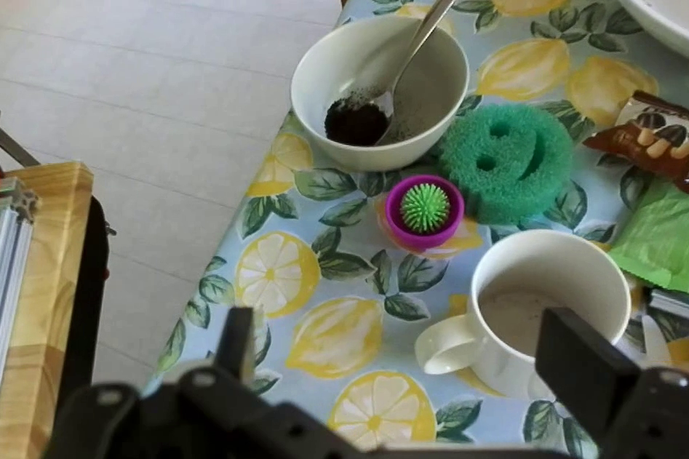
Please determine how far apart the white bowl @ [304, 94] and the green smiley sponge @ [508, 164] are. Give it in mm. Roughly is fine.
180
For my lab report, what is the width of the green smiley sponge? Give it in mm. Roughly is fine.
91
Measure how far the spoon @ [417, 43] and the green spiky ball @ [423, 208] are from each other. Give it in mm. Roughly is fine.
148
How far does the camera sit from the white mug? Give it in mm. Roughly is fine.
335
